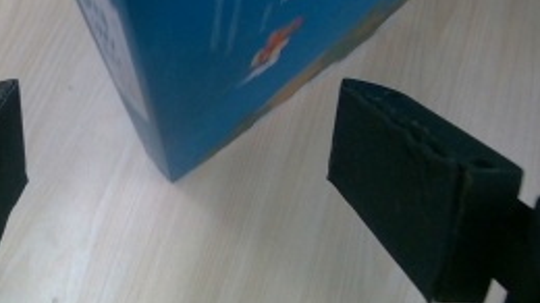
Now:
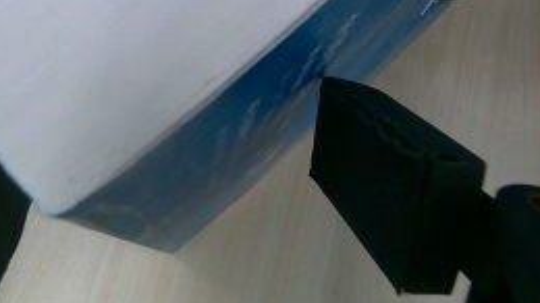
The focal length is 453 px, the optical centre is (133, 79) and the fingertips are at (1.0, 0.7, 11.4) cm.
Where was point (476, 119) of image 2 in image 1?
[483, 74]
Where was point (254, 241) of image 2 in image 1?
[255, 177]
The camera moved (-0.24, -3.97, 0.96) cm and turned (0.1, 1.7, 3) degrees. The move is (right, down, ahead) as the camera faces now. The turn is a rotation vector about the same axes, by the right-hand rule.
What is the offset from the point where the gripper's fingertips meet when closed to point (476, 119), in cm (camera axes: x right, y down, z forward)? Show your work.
Match in image 1: (483, 74)
Lens distortion: small
Without the rotation = (483, 74) rotated by (-0.1, -1.7, -3) degrees = (461, 57)
Parallax in y = 57 - 119 = -62 px
Pixels from centre = 57 - 79 = -22 px
Depth = (focal length * move down - pixels from centre * move ahead) / parallax = (453 * (-3.97) - (-22) * 0.96) / (-62) = (-1798.41 - (-21.12)) / (-62) = -1777.29 / (-62) = 28.7 cm
Right of the camera ~ 22.0 cm
Down from the camera ~ 2.6 cm
From the fingertips = (right, down, depth) - fingertips = (22.0, 2.6, 28.7) - (1.0, 0.7, 11.4) = (21.0, 1.9, 17.3) cm
Would the fingertips close on that exact spot? no
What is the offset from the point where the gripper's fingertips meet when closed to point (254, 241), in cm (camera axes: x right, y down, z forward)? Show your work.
Match in image 1: (255, 177)
Lens distortion: small
Without the rotation = (255, 177) rotated by (-0.1, -1.7, -3) degrees = (246, 171)
Parallax in y = 171 - 241 = -70 px
Pixels from centre = 171 - 79 = 92 px
Depth = (focal length * move down - pixels from centre * move ahead) / parallax = (453 * (-3.97) - 92 * 0.96) / (-70) = (-1798.41 - 88.32) / (-70) = -1886.73 / (-70) = 27.0 cm
Right of the camera ~ 7.3 cm
Down from the camera ~ 9.8 cm
From the fingertips = (right, down, depth) - fingertips = (7.3, 9.8, 27.0) - (1.0, 0.7, 11.4) = (6.3, 9.1, 15.6) cm
Would the fingertips close on that exact spot? no
